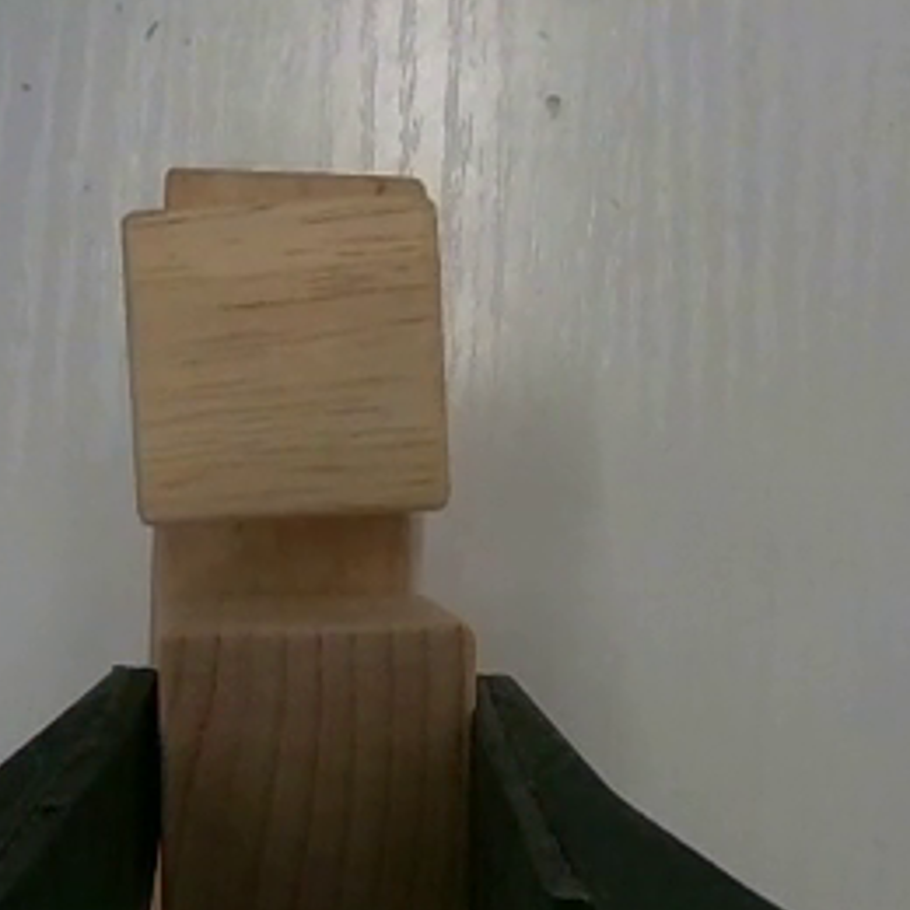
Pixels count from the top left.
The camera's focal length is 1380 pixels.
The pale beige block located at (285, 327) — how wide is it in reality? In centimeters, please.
2.9
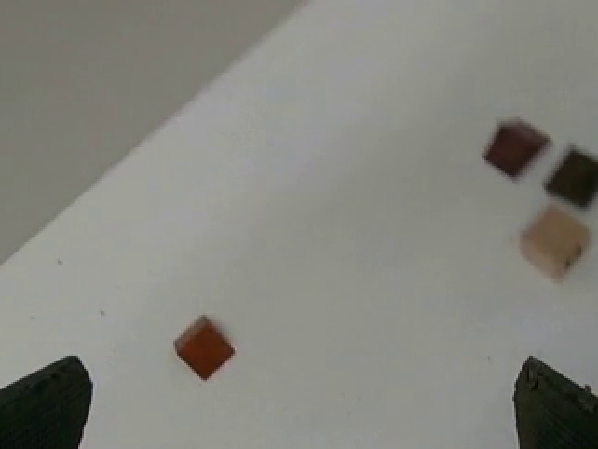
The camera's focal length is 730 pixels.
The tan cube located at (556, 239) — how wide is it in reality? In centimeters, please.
3.4
